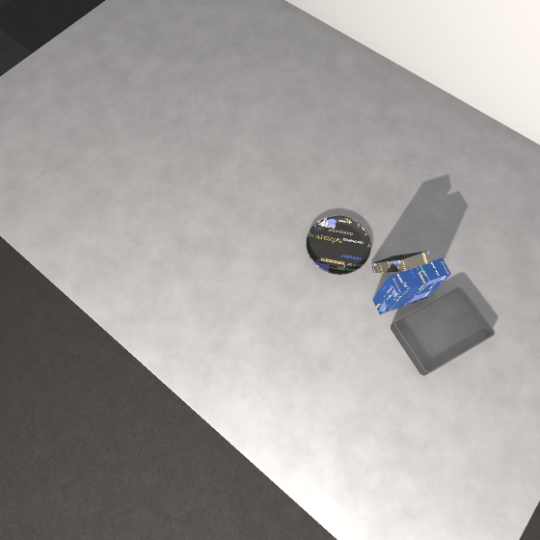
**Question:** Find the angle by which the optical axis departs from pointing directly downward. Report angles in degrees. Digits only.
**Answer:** 22

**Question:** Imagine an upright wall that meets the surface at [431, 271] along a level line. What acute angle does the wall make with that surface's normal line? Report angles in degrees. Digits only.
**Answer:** 0

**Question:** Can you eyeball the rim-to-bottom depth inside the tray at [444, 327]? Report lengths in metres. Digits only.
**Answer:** 0.028

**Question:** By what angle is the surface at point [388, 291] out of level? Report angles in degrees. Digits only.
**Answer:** 90

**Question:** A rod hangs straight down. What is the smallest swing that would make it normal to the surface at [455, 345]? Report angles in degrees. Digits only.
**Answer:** 0

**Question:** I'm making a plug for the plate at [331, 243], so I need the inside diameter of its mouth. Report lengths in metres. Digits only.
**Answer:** 0.147

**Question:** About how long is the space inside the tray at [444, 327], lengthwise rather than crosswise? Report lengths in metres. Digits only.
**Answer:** 0.173

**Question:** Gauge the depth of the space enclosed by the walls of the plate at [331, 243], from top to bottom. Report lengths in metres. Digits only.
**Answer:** 0.015

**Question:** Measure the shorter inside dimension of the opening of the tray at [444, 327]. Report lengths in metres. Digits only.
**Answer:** 0.119

